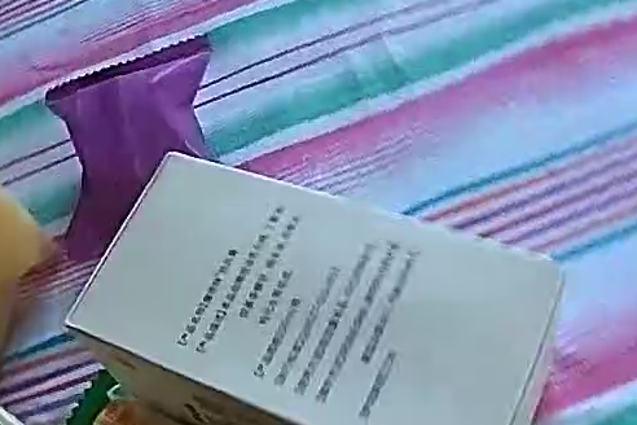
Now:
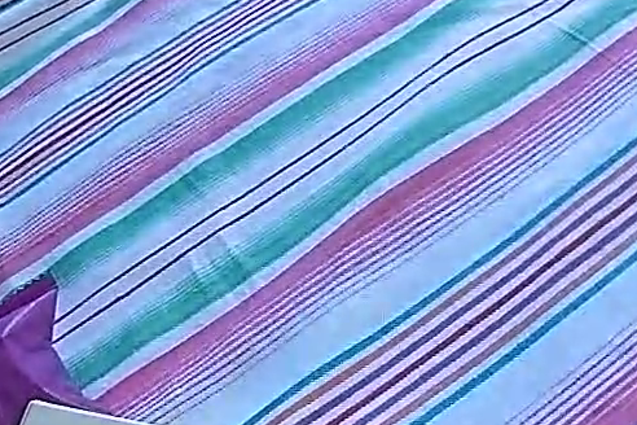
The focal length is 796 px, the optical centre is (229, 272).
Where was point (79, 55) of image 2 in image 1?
out of view
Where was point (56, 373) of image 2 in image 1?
[195, 135]
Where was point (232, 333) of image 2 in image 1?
[384, 132]
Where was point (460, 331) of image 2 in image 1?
[613, 182]
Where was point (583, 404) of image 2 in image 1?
out of view
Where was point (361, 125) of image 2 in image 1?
out of view
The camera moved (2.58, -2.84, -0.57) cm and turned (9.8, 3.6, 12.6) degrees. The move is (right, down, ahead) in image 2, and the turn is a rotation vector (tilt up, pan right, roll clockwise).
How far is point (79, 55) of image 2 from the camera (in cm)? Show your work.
Match in image 1: out of view, so can't triangulate
Estimated depth: about 36.6 cm
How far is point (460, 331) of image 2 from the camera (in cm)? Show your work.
Match in image 1: (613, 182)
Lens distortion: too large to triangulate
Estimated depth: about 22.4 cm
